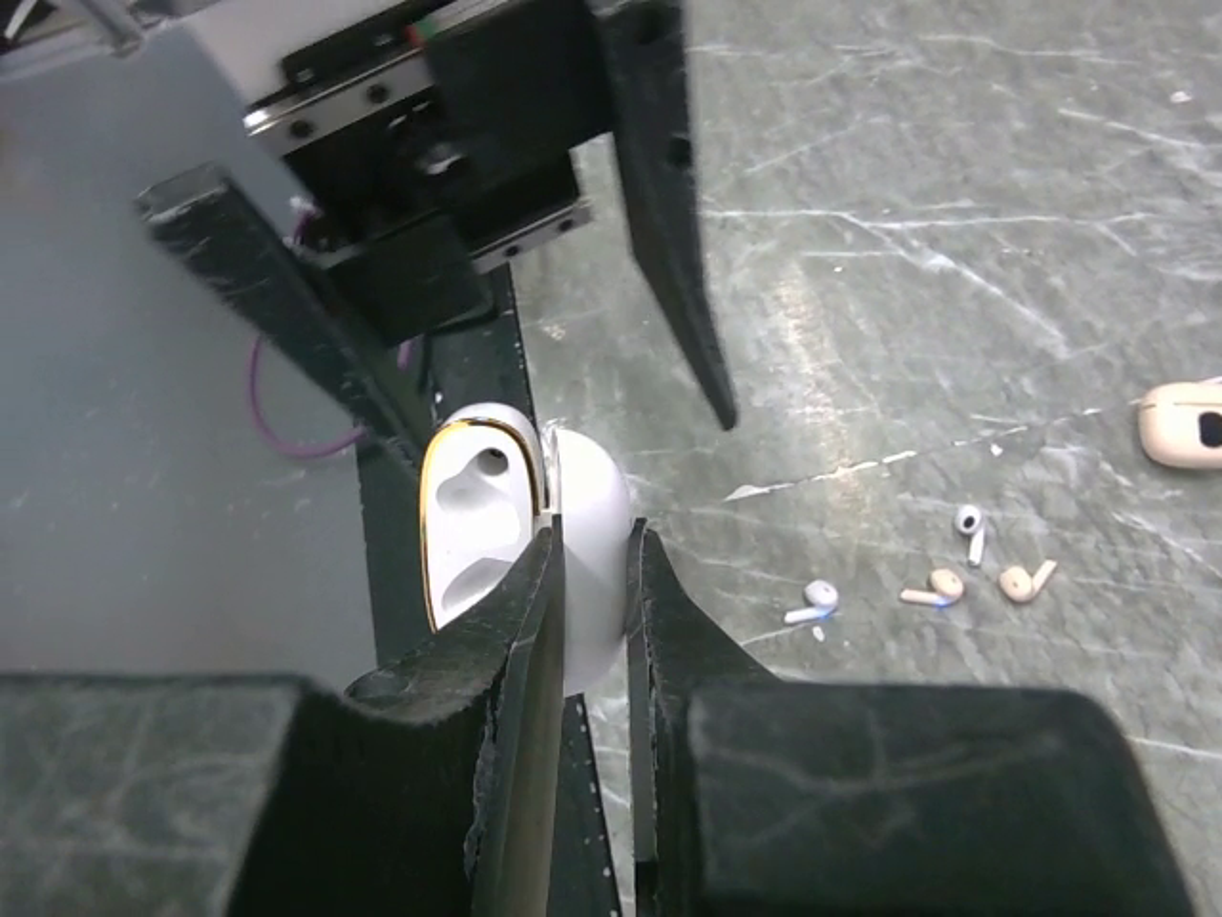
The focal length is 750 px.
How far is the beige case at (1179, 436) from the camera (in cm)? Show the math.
Real size ≈ 4.3 cm
Edge pixels: (1179, 384), (1179, 467)
Apparent size = 467 - 384 = 83 px
Depth = focal length * real size / apparent size = 750 * 4.3 / 83 = 38.9 cm
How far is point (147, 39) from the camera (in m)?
0.630
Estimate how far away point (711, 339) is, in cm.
21.9
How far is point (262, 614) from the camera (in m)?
0.464
